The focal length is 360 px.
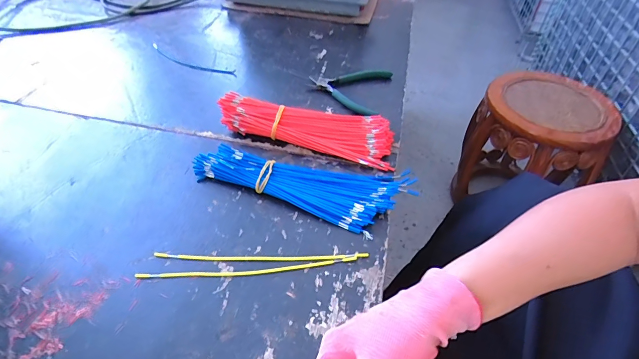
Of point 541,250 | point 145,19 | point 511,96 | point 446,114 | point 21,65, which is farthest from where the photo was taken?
point 446,114

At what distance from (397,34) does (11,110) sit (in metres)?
0.69

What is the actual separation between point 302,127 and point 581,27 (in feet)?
3.64

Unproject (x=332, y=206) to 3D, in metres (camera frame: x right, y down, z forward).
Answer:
(0.015, 0.032, 0.428)

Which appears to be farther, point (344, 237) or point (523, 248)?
point (344, 237)

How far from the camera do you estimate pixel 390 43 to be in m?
0.76

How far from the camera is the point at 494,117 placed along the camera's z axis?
2.978 ft

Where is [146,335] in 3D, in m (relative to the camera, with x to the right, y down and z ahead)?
(-0.159, 0.144, 0.339)

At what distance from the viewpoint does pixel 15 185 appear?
46.6 cm

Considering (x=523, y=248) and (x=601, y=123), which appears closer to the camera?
(x=523, y=248)

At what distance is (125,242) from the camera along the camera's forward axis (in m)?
0.41

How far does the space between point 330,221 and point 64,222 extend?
303 mm

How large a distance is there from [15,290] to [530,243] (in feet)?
1.59

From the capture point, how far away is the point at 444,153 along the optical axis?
4.208 ft

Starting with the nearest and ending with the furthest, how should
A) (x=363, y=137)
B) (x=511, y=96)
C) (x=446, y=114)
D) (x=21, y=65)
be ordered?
(x=363, y=137)
(x=21, y=65)
(x=511, y=96)
(x=446, y=114)

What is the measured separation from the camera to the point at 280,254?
0.40 metres

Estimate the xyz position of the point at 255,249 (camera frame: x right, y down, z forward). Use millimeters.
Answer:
(-71, 78, 404)

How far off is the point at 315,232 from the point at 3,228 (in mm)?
354

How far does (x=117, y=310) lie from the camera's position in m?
0.36

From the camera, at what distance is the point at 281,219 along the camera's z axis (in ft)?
1.42

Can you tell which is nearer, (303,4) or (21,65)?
(21,65)

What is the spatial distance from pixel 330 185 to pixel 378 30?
485 millimetres

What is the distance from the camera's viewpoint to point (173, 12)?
83.0cm
